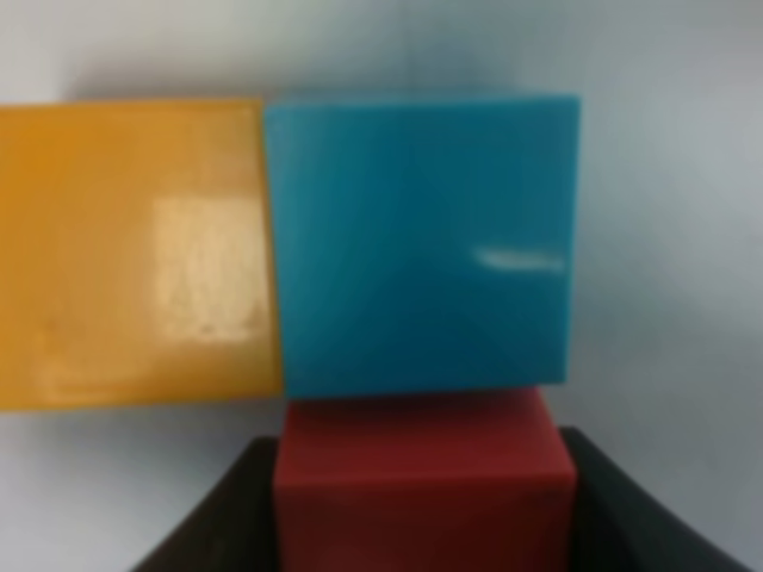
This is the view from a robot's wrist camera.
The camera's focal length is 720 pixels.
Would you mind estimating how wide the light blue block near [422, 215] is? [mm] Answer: 41
